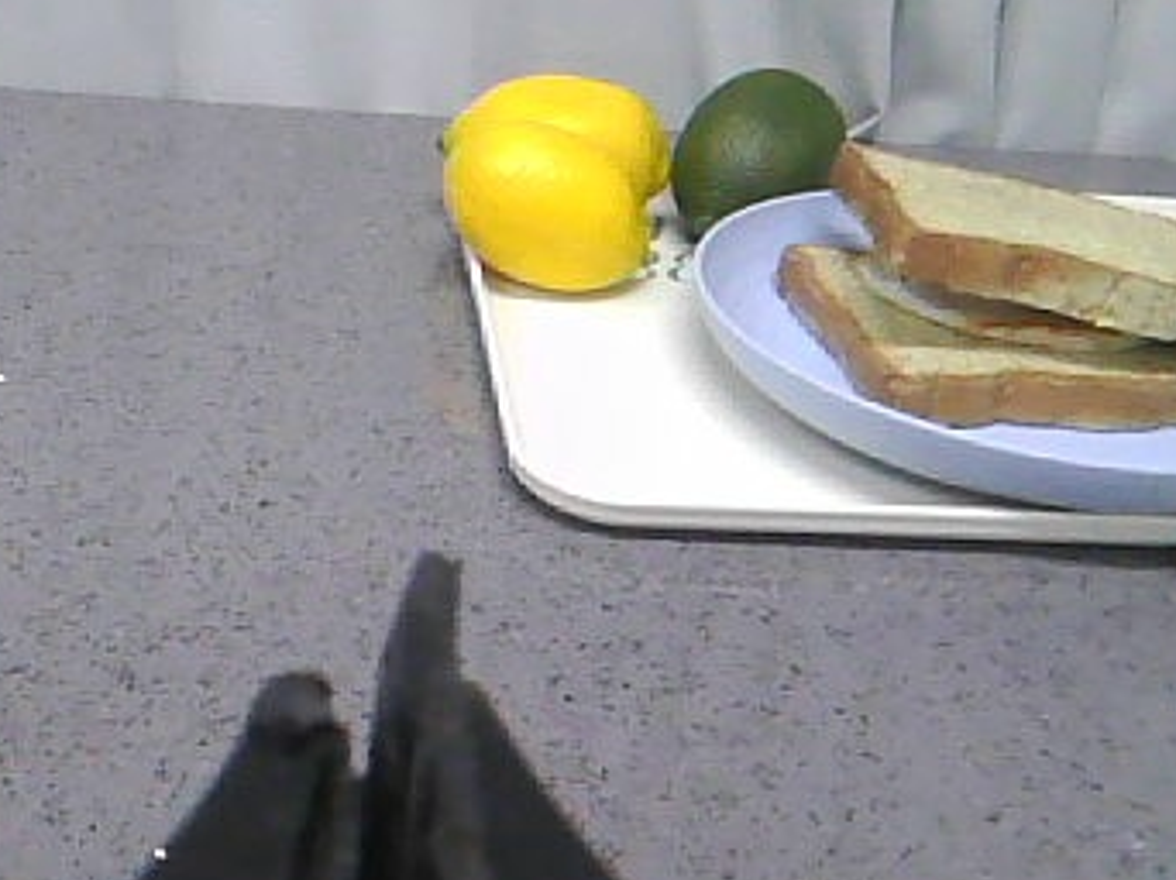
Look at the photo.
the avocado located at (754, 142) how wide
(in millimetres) 72 millimetres.
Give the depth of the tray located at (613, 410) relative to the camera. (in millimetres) 573 millimetres.
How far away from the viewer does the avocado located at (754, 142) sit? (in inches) 26.2 inches.
